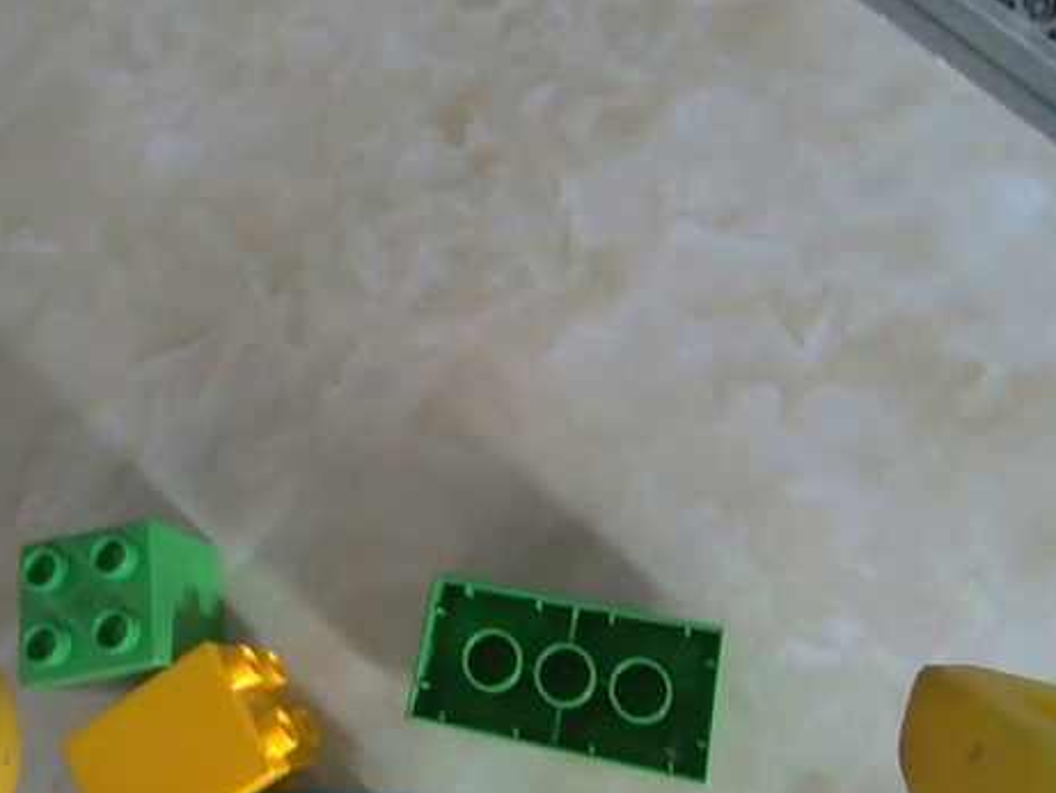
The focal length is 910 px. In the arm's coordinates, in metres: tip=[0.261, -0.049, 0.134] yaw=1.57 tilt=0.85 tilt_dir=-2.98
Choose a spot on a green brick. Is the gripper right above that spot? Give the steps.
Green brick: at (596, 681)
Going straight down, the gripper lands at: (548, 721)
Gap right in the picture ≈ 0.011 m
Gap up in the picture ≈ 0.008 m
Picture right, in the arm's axes = (cos(yaw), sin(yaw)) = (cos(1.57), sin(1.57)) = (0.001, 1.000)
Picture up, in the arm's axes = (-sin(yaw), cos(yaw)) = (-1.000, 0.001)
Move = gap right · picture right + gap up · picture up = 0.011 · (0.001, 1.000) + 0.008 · (-1.000, 0.001) = (-0.008, 0.011) m
Target = tip + move = (0.261, -0.049) + (-0.008, 0.011) = (0.253, -0.038) m
Distance to move = √((-0.008)² + 0.011²) = 0.014 m
Lined up (within 0.02 m)? 0.014 < 0.02, so yes
